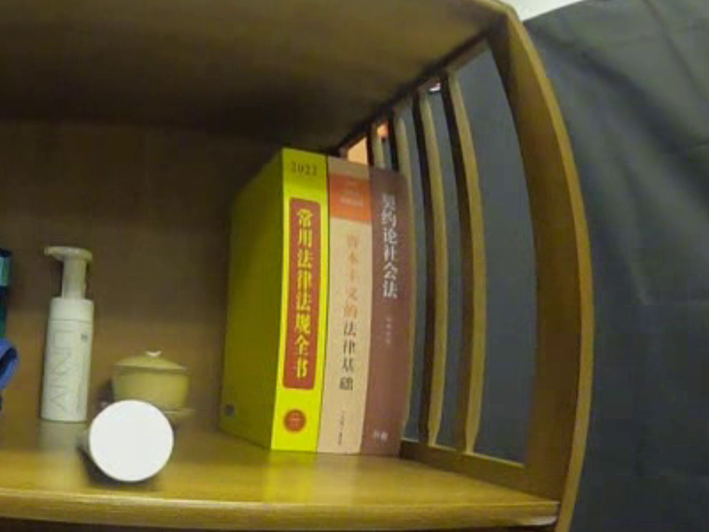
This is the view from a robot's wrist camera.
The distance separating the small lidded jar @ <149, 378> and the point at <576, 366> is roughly 357mm.
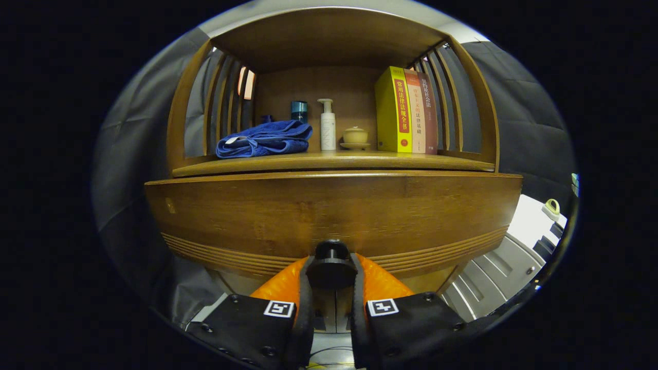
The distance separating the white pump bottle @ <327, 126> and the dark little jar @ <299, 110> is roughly 106mm.
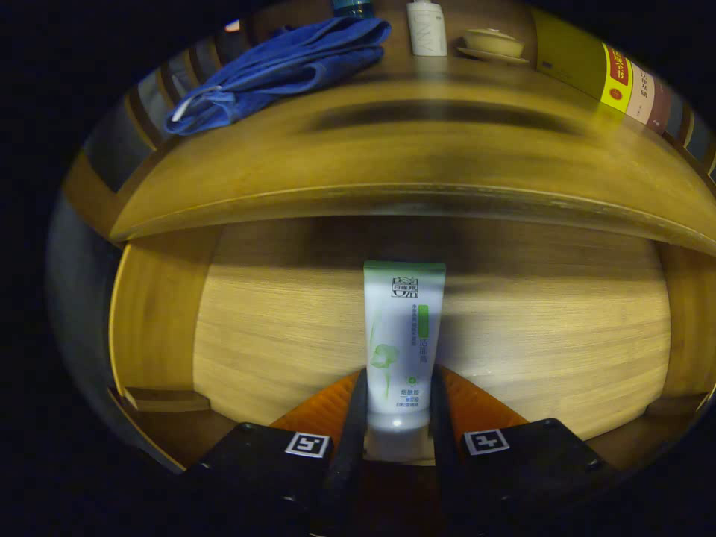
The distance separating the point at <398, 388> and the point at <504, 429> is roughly 62mm.
